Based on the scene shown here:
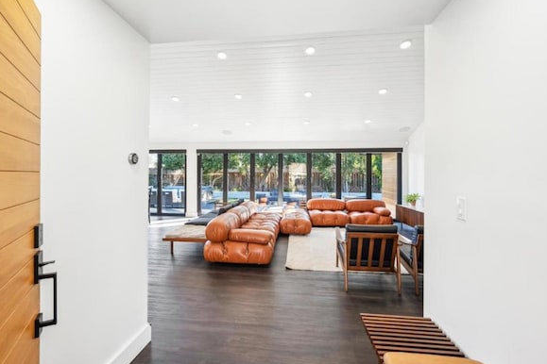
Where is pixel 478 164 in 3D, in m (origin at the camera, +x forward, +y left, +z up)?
(1.32, -1.04, 0.09)

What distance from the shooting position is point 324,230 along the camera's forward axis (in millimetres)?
6501

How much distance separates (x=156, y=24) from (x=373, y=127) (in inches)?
244

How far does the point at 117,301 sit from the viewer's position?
172 centimetres

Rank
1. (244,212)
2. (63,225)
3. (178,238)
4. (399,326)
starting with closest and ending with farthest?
(63,225)
(399,326)
(178,238)
(244,212)

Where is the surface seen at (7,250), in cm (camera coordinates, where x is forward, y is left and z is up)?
(78, 85, -22)

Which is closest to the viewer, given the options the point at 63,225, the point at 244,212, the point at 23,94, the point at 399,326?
the point at 23,94

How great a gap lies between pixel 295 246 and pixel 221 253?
63.2 inches

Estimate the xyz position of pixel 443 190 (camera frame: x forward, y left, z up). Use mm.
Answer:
(1659, -1083, -54)

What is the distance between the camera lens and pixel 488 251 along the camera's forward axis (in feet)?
4.15

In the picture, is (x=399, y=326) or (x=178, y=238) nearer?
(x=399, y=326)

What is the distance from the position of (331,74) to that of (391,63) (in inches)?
35.7

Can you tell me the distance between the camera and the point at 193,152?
27.2 feet

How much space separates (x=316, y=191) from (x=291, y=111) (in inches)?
132

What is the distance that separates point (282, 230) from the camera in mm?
5739

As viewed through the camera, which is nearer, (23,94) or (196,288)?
(23,94)

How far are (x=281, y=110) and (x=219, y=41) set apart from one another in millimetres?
2493

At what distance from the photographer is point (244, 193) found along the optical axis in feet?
27.9

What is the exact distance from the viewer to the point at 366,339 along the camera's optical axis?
7.32ft

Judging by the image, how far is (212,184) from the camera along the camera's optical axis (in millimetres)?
8504

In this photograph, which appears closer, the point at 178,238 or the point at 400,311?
the point at 400,311

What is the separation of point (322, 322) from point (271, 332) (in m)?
0.51

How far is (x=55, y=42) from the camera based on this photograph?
1226mm
